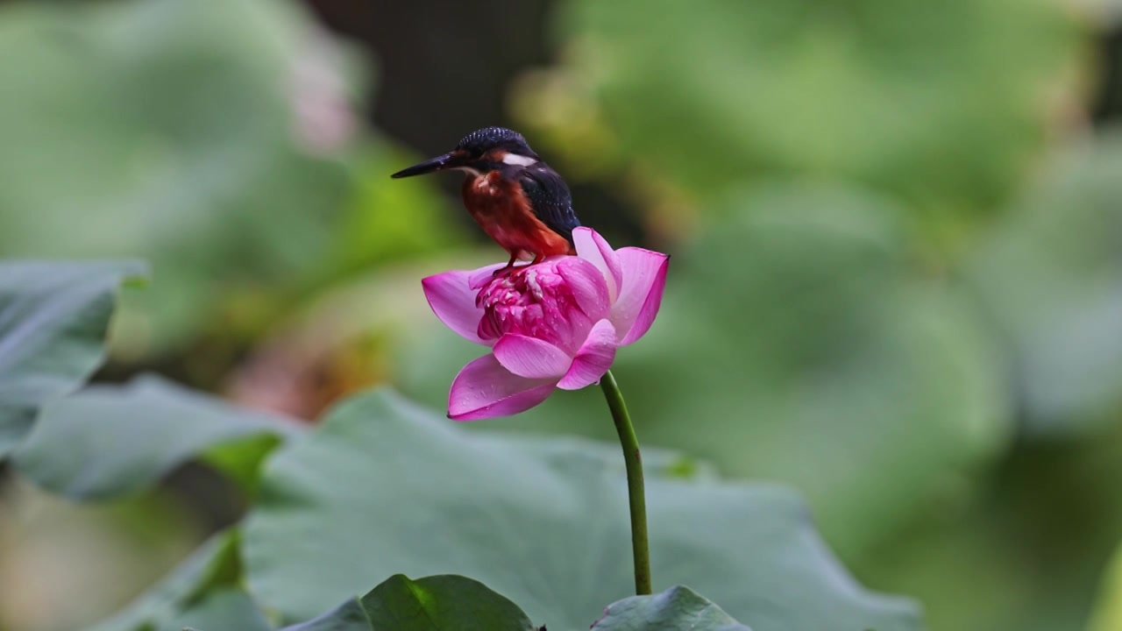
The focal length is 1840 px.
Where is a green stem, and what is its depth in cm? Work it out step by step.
Location: (632, 483)
Endpoints: (609, 371), (648, 593)
Size in pixels = √((648 - 609)² + (593 - 371)²) = 225 px
True size ≈ 10.8 cm
Depth = focal length · true size / size in pixels = 1840 · 10.8 / 225 = 88.3 cm
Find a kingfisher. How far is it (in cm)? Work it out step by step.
Location: (509, 194)
Endpoints: (456, 147), (575, 252)
Size in pixels = √((575 - 456)² + (252 - 147)²) = 159 px
True size ≈ 7.9 cm
Depth = focal length · true size / size in pixels = 1840 · 7.9 / 159 = 91.4 cm
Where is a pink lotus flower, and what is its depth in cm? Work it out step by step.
Location: (547, 322)
Endpoints: (452, 383), (668, 262)
Size in pixels = √((668 - 452)² + (383 - 262)²) = 248 px
True size ≈ 11.9 cm
Depth = focal length · true size / size in pixels = 1840 · 11.9 / 248 = 88.3 cm
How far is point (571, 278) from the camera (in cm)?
88.3
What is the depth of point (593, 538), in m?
1.205
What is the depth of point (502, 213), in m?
0.911
